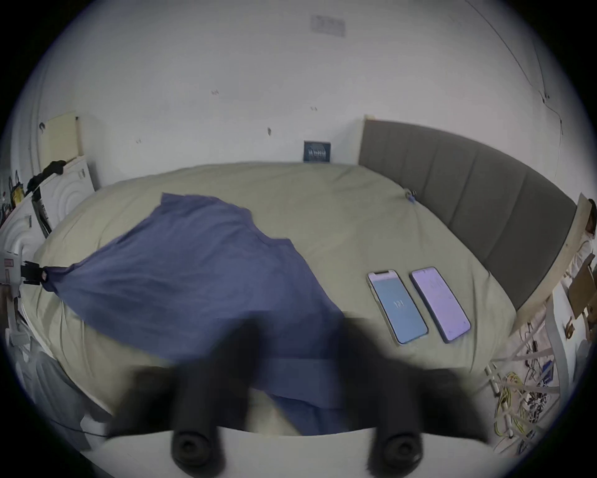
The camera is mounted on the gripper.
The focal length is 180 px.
The camera sees the spot at pixel <164, 158> at a depth of 0.91 m.
Between the spot at pixel <187, 130> and the spot at pixel <299, 336>, the more distant from the lens is the spot at pixel <187, 130>.
The range from the camera to the spot at pixel <429, 203> is 0.49 m.
The vector from the spot at pixel <299, 336> to the spot at pixel <429, 203> has a length of 0.58 m.
When the spot at pixel <358, 161> and the spot at pixel <413, 326> are compared by camera distance, the farther is the spot at pixel <358, 161>.
Seen from the camera, the spot at pixel <386, 226> lies at a depth of 0.43 m.
Straight-line distance, the spot at pixel <358, 161> to the spot at pixel <164, 158>: 1.32 m.
Between the spot at pixel <386, 226> and the spot at pixel <187, 130>, the distance is 1.22 m.
